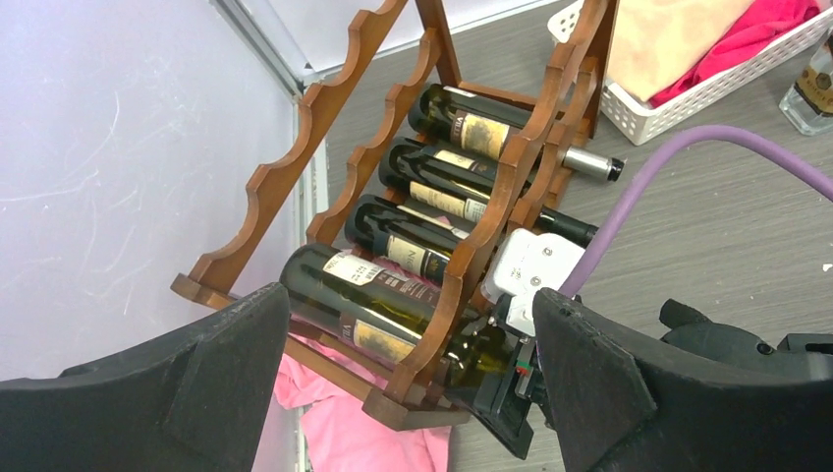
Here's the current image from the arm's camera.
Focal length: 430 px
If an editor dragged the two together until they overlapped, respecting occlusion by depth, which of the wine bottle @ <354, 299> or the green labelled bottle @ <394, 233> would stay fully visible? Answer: the wine bottle
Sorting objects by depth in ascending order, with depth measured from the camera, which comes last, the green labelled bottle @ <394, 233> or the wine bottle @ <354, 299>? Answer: the green labelled bottle
